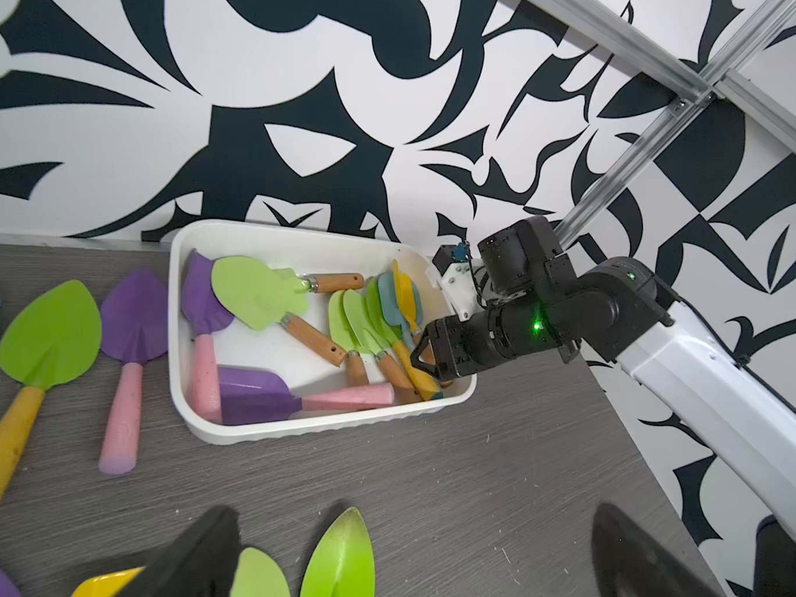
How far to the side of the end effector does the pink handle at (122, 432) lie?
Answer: left by 0.246 meters
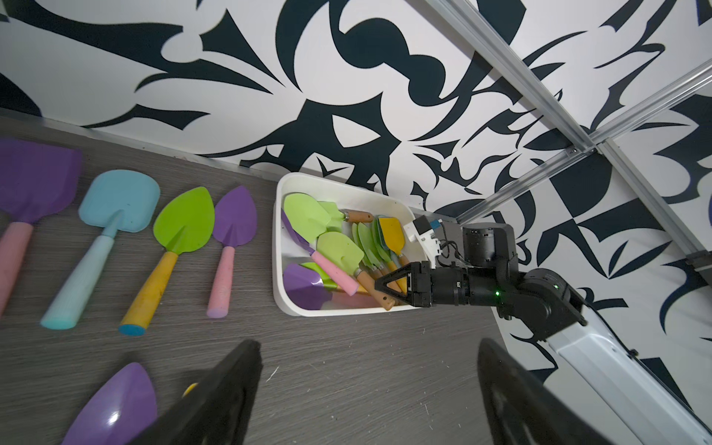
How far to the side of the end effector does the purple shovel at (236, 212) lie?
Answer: left by 0.223 meters
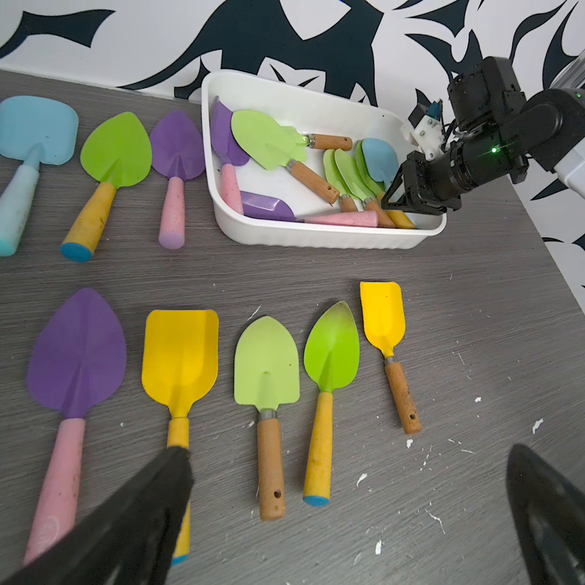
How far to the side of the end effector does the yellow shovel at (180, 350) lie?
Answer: left by 0.160 meters
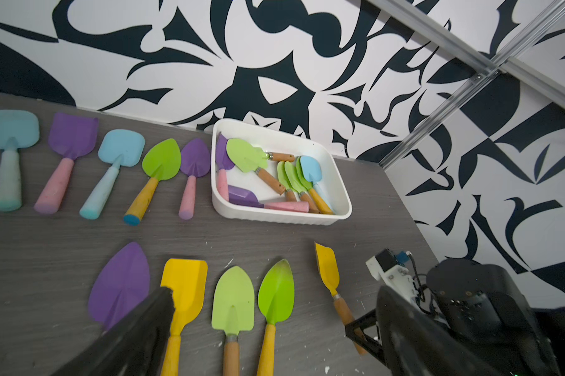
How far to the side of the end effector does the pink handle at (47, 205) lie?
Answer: left by 0.329 meters
